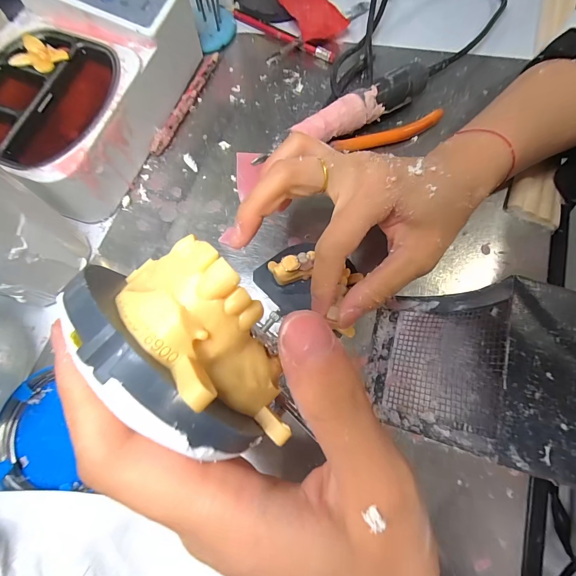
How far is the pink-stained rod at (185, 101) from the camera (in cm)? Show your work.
Edge pixels: (214, 53), (152, 156)
Physical span across the view ≈ 10.1 cm
Apparent span = √((214 − 152)² + (156 − 53)²) = 120 px
Focal length ≈ 320 px
Depth = focal length × physical span ÷ apparent span = 320 × 10.1 ÷ 120 = 26.9 cm
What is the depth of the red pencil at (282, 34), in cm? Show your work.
Edge pixels: (232, 12), (333, 59)
Physical span across the view ≈ 10.4 cm
Apparent span = √((333 − 232)² + (59 − 12)²) = 111 px
Depth = focal length × physical span ÷ apparent span = 320 × 10.4 ÷ 111 = 30.0 cm
